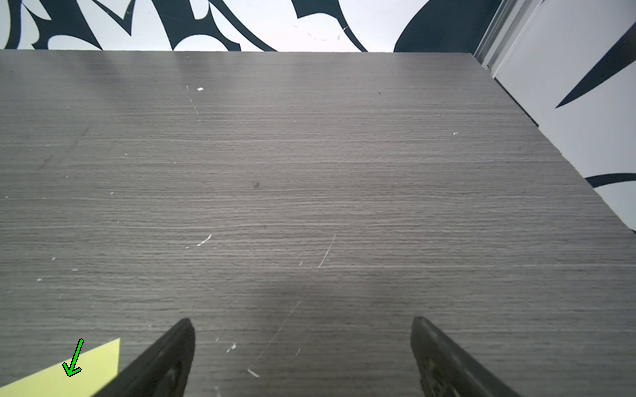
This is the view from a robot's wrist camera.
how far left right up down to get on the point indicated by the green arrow 12.9 centimetres to the left and 4.8 centimetres down
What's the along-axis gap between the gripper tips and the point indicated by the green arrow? 0.8 centimetres
